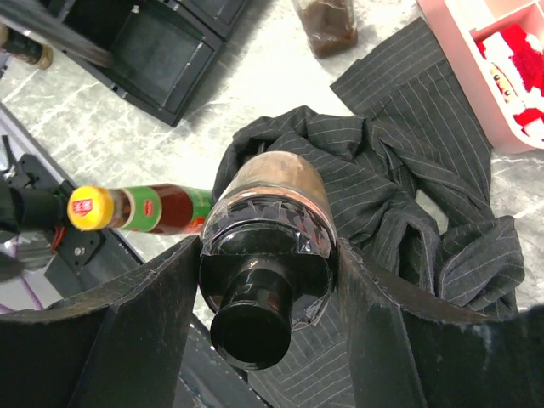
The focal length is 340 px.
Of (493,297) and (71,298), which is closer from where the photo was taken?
(71,298)

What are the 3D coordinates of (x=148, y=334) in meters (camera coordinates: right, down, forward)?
(-0.036, 0.037, 0.092)

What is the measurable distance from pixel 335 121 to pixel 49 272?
1.536ft

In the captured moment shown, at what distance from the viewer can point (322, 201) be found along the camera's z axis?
0.518 feet

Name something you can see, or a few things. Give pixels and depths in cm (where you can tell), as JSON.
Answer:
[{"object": "dark striped cloth", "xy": [425, 188], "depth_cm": 32.8}, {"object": "clear jar", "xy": [272, 195]}]

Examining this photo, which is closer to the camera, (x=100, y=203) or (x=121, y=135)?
(x=100, y=203)

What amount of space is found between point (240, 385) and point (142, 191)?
0.881 ft

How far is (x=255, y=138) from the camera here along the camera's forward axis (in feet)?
1.164

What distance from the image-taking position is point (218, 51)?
40.1cm

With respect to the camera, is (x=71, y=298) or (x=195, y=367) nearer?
(x=71, y=298)

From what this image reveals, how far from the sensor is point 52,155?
0.506m

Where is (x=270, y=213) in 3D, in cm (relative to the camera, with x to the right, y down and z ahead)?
(-0.3, 0.4, 12.9)

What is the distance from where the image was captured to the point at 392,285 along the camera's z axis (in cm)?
8.9

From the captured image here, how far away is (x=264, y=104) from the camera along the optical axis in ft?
1.337

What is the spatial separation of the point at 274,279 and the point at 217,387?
0.365 metres

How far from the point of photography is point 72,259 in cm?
47.4

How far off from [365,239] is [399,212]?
0.045 meters

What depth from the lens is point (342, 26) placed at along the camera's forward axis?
0.338 m
